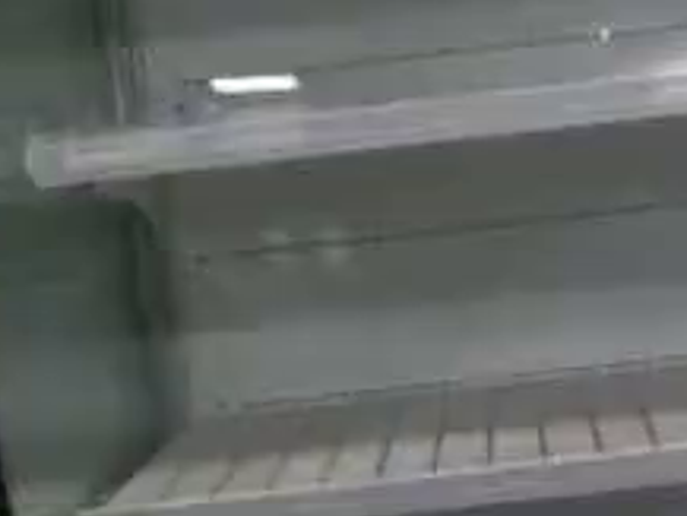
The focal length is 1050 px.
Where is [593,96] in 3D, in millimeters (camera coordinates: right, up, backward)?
(236, 151, -982)

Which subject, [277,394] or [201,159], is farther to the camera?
[277,394]

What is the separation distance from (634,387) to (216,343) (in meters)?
0.56

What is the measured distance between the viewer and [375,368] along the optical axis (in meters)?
1.43

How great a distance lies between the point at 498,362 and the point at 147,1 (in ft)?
2.13

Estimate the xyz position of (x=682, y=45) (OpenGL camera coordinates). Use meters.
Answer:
(0.443, 0.277, -1.352)

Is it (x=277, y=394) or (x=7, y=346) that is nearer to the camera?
(x=7, y=346)

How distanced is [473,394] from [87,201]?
52.1 centimetres

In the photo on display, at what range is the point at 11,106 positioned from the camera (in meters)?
1.14

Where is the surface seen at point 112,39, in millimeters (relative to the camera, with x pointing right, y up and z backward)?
(-282, 269, -1427)

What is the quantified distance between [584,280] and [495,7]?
14.53 inches

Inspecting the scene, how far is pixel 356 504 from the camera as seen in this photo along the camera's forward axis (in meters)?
1.06

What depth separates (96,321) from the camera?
1.28 meters

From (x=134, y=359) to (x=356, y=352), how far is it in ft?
0.93

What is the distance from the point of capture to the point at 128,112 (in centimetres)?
143.9

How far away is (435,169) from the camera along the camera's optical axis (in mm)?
1390

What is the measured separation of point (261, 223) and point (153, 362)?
0.23 m

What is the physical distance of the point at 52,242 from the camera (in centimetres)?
119.2

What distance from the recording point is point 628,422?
3.738ft

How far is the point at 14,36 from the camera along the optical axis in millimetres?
1172
